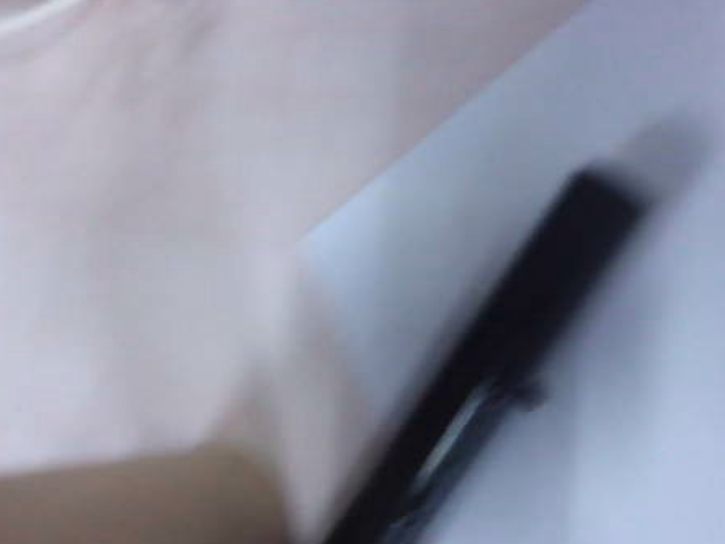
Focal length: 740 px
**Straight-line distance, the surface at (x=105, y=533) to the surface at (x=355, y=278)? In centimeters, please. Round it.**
About 8 centimeters.

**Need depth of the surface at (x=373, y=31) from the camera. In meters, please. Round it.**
It's 0.18 meters away.

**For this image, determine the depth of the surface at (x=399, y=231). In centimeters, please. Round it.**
It's about 17 centimeters away.

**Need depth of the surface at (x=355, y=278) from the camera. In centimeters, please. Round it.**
It's about 18 centimeters away.

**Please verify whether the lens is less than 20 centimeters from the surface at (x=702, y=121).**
Yep.

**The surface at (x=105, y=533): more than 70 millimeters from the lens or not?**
Yep.

